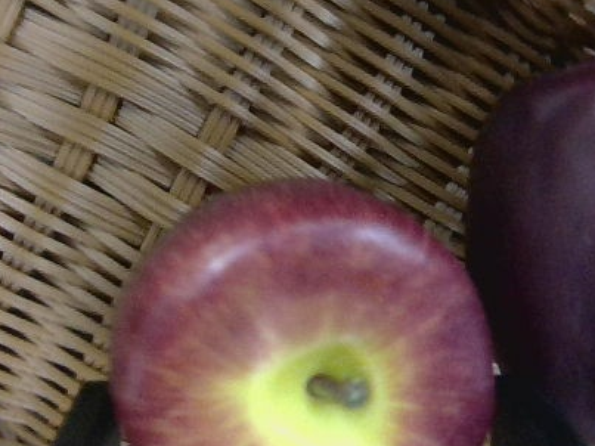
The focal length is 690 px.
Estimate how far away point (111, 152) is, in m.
0.18
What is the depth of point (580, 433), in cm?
13.6
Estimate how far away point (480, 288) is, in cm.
15.5
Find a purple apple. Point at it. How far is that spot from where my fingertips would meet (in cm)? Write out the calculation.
Where the fingertips would meet: pixel (301, 400), depth ≈ 16.0 cm
Purple apple: pixel (301, 338), depth ≈ 12.5 cm
Ahead = object depth - fingertip depth = 12.5 - 16.0 = -3.5 cm
Right of the fingertips ≈ -0.2 cm
Down from the fingertips ≈ -2.4 cm
Distance = √(ahead² + right² + down²) = √((-3.5)² + (-0.2)² + (-2.4)²) = 4.2 cm
